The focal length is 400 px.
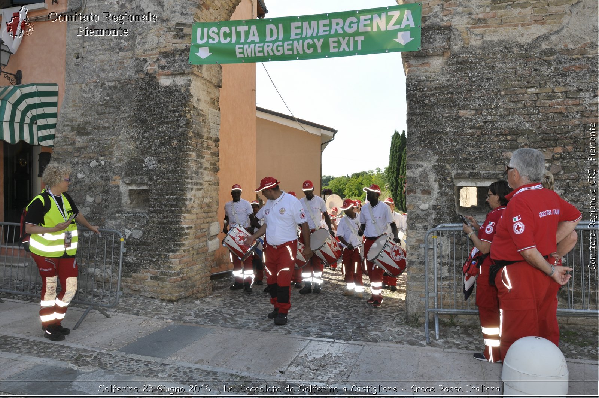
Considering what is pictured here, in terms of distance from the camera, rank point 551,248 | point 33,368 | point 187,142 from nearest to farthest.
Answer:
point 551,248 → point 33,368 → point 187,142

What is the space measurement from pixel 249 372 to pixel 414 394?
1.45 metres

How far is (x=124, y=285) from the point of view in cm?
631

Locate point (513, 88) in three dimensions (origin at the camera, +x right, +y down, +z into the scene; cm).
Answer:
(260, -134, 490)

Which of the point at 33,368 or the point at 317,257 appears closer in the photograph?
the point at 33,368

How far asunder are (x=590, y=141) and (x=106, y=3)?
7261mm

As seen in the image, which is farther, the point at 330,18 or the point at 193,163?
the point at 193,163

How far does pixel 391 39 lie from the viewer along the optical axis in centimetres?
506

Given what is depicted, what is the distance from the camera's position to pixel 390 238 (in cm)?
596

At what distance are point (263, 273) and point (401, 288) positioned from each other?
8.61ft

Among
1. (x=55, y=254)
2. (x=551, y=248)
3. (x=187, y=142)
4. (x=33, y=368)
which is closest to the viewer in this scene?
(x=551, y=248)

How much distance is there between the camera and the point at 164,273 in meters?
6.05

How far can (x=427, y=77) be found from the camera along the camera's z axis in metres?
5.12

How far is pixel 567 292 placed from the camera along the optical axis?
4.66 m

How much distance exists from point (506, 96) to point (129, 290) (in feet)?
19.5

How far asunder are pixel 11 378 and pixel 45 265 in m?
1.34

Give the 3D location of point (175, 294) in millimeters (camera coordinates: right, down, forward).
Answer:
(-1850, 1419, 6016)

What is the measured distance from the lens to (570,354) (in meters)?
4.17

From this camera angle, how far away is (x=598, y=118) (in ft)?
15.3

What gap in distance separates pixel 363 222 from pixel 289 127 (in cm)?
1028

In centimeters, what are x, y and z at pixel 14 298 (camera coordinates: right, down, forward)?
(-437, 152, 621)

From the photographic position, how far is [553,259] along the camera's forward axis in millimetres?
3141
